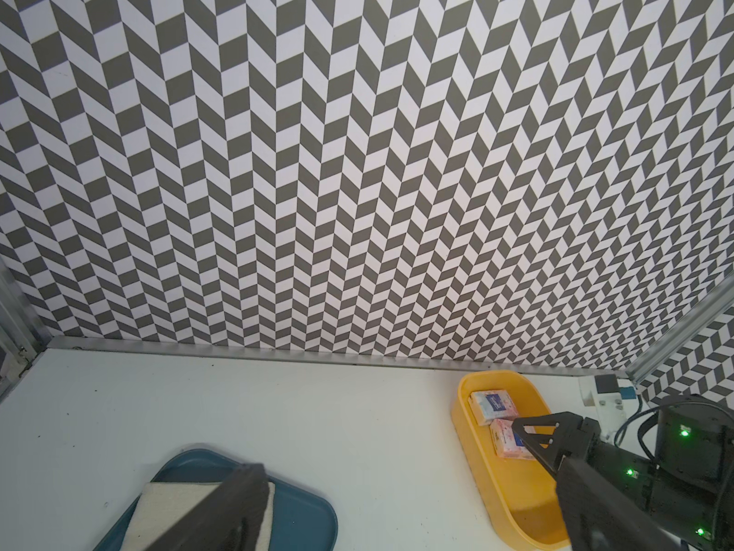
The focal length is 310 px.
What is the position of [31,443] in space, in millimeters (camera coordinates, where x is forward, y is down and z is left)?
(390, 188, 400)

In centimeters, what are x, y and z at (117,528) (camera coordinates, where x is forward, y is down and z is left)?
(33.9, 25.4, 26.7)

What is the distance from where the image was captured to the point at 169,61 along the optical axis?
29.8 centimetres

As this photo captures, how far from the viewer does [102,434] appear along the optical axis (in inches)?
16.11

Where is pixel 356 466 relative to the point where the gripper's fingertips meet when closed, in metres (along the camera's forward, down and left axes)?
(0.343, 0.205, 0.021)

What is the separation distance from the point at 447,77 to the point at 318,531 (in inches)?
19.96

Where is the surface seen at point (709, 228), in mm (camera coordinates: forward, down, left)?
(477, -76, -578)

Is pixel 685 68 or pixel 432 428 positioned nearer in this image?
pixel 685 68

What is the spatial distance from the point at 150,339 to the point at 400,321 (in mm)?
400

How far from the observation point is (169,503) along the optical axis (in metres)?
0.353

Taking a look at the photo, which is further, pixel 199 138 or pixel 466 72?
pixel 199 138

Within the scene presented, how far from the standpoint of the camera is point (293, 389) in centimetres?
49.8

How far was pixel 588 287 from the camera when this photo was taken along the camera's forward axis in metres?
0.532

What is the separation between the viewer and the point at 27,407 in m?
0.416

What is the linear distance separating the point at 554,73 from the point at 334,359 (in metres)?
0.495

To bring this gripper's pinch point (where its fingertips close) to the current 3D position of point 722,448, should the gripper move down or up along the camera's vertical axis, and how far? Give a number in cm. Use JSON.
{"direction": "down", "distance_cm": 8.7}

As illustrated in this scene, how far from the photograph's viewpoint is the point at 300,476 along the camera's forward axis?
1.361 feet

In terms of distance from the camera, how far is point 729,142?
15.15 inches

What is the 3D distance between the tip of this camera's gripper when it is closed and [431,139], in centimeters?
33.5

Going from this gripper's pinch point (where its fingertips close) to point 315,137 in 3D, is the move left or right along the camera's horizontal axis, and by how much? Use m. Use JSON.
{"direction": "left", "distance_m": 0.061}

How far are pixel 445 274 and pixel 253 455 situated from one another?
0.368 m

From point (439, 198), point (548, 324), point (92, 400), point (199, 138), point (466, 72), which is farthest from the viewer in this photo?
point (548, 324)

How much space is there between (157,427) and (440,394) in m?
0.438

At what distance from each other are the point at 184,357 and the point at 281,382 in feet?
0.516

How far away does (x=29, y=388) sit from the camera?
1.416 feet

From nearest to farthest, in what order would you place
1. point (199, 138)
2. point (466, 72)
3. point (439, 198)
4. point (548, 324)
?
point (466, 72), point (199, 138), point (439, 198), point (548, 324)

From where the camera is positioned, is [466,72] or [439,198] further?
[439,198]
